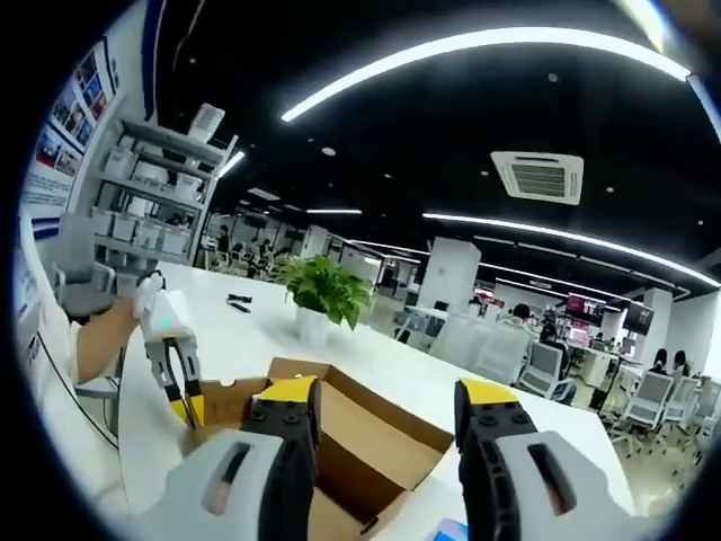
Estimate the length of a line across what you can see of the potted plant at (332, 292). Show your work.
Physical size ≈ 25.7 cm
Edges: (297, 304), (363, 283)
Apparent size = √((363 − 297)² + (304 − 283)²) = 69 px
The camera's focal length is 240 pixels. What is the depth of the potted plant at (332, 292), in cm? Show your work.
Depth = focal length × physical size ÷ apparent size = 240 × 25.7 ÷ 69 = 89.4 cm
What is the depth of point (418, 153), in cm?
265.3
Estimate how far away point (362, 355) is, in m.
0.886
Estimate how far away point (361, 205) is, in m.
4.784
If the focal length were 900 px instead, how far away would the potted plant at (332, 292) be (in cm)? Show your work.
Depth = focal length × physical size ÷ apparent size = 900 × 25.7 ÷ 69 = 335.2 cm
